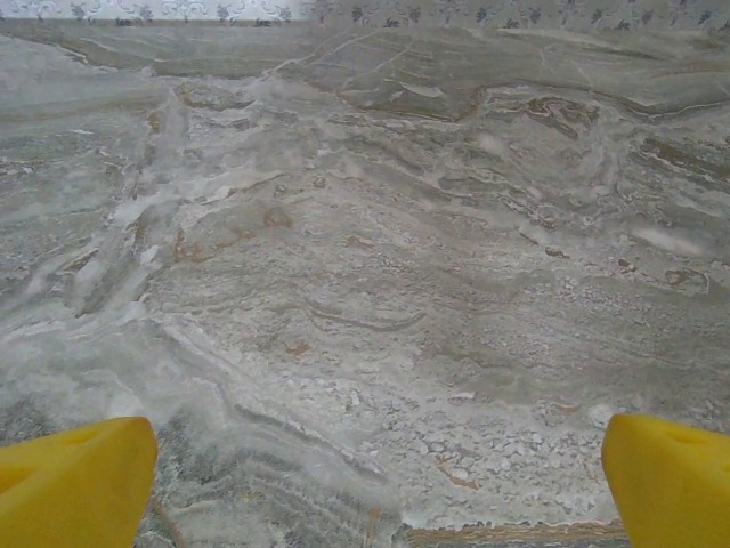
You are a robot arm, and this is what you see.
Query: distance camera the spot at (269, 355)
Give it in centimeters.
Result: 17.7
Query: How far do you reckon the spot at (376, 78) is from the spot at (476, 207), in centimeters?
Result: 14.2
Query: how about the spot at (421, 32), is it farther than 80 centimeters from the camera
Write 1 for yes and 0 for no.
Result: 0
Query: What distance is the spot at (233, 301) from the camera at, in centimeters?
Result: 19.2
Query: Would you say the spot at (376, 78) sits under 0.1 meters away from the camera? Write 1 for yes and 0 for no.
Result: 0
